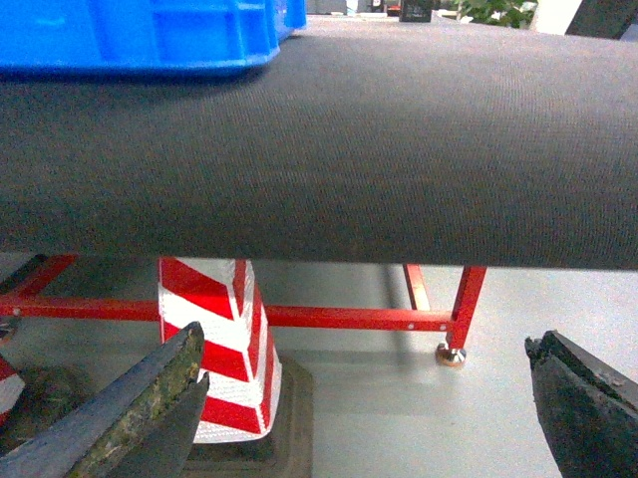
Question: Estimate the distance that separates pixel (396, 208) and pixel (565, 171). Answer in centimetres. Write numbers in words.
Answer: eight centimetres

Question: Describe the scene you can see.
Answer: A dark, flat work surface fills the upper part of the view, with part of a blue object resting on it at the top left. Below it are a red metal frame and a post with red and white stripes on a grey floor. Two dark, textured gripper fingers reach in from the lower left and right.

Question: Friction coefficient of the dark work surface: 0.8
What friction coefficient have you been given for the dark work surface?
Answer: It is 0.8.

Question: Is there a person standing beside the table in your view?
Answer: No, there is no person in view.

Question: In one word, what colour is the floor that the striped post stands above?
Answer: Grey

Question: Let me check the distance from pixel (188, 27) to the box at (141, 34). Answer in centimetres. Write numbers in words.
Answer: two centimetres

